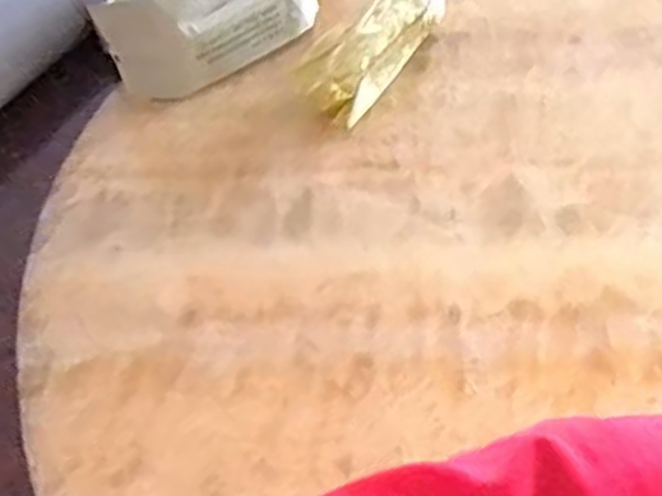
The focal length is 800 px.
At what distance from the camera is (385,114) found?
57.6 cm

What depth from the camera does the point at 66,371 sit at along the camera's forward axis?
1.428 ft

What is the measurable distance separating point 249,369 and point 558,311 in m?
0.160

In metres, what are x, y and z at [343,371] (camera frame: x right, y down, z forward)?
(0.007, 0.061, 0.402)

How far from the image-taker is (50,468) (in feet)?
1.265

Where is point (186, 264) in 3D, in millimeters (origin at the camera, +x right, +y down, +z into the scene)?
(-82, 10, 487)

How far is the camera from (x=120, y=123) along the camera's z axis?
0.606 meters

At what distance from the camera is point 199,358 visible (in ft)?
1.398

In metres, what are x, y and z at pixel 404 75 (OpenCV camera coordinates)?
(0.057, -0.133, 0.615)

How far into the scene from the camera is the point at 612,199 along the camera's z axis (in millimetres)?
471

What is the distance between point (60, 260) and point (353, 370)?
203 millimetres

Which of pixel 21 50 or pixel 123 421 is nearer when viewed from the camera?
pixel 123 421

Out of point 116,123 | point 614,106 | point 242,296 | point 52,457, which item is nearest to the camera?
point 52,457

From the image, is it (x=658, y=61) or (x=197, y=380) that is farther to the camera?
(x=658, y=61)

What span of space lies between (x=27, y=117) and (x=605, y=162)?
0.427m

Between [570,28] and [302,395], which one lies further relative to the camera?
[570,28]

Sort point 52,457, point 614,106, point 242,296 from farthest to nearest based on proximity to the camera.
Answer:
point 614,106 > point 242,296 > point 52,457

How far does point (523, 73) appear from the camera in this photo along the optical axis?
0.595 m

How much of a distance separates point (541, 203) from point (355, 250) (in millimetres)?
117

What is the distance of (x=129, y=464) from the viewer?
38.5 centimetres

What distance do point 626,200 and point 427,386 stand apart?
18.2cm

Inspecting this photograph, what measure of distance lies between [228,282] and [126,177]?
0.456 feet

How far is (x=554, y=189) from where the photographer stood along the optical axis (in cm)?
48.5
